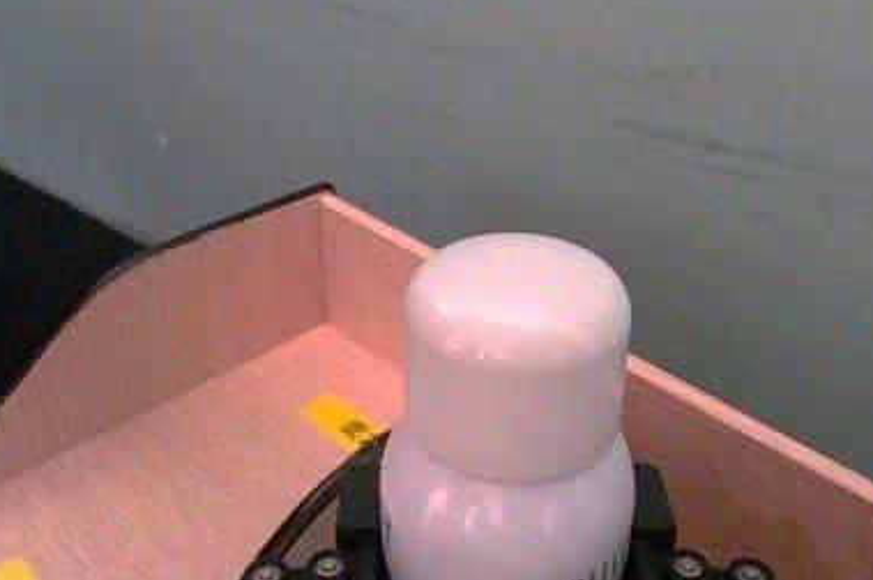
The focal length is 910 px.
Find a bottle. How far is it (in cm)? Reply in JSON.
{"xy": [507, 470], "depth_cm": 12.8}
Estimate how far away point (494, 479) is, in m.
0.130
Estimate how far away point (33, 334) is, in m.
0.475
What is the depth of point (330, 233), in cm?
31.9
